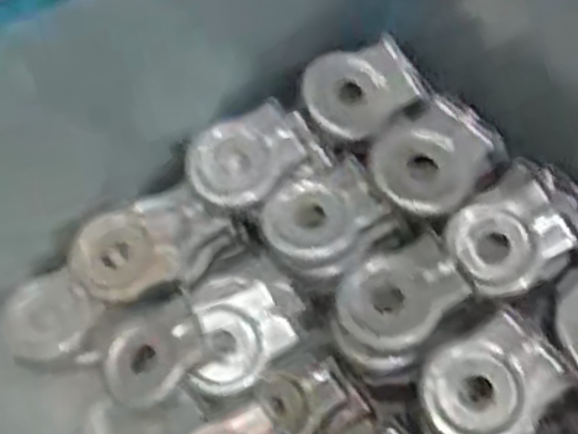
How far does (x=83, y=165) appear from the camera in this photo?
763 millimetres

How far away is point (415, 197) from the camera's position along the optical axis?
2.560ft

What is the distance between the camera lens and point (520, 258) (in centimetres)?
78.0

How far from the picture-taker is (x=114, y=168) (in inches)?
31.64

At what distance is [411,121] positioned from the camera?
824 mm

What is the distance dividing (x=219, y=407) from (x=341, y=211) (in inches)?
8.86

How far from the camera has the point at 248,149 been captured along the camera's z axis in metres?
0.826

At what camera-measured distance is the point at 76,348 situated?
829 mm

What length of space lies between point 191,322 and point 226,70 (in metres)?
0.262

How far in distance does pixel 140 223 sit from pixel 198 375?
0.159 metres

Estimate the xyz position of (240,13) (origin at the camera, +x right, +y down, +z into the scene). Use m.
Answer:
(-0.046, -0.195, 0.806)

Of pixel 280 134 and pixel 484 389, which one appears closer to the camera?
pixel 484 389

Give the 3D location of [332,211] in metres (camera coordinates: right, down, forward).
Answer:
(0.043, -0.005, 0.825)

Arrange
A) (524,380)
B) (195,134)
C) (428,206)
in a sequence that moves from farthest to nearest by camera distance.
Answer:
(195,134)
(428,206)
(524,380)

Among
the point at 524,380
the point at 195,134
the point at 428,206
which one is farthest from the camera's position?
the point at 195,134

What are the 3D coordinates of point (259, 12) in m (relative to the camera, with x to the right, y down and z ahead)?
(-0.028, -0.199, 0.818)

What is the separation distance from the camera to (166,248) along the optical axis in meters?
0.818

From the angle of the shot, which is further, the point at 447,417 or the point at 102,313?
the point at 102,313

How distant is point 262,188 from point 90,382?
0.260m

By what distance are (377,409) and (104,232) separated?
32.5 centimetres

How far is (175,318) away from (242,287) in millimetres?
74

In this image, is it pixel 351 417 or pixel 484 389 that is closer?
pixel 484 389

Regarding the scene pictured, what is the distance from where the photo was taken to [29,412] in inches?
31.84
